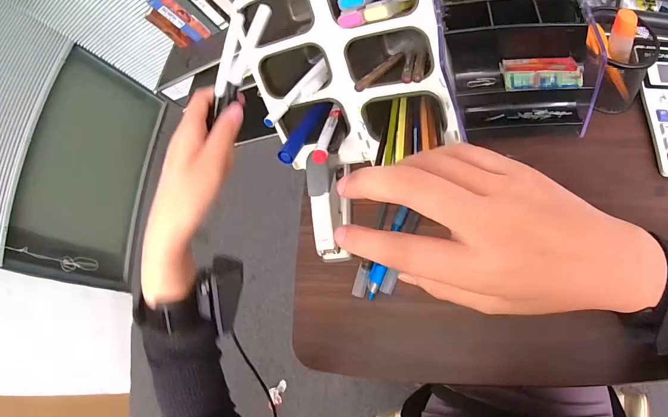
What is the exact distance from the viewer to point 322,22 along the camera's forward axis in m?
0.328

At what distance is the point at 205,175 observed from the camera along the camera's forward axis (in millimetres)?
253

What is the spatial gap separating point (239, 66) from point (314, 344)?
0.307 meters

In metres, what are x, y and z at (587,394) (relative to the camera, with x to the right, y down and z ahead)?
(0.365, 0.270, 0.389)

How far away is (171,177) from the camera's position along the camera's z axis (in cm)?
25.2

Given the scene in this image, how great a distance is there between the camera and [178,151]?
0.254 meters

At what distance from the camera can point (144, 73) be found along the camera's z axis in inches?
72.63

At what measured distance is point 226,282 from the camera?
0.980ft

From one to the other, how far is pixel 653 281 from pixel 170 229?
0.313 metres

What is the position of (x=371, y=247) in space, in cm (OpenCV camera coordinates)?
(1.7, 1.8, 16.3)

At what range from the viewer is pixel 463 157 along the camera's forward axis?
166 millimetres

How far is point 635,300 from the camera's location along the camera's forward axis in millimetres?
140

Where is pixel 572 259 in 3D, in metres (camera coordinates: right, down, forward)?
(0.107, 0.021, 0.139)

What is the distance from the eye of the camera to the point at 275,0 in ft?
1.360
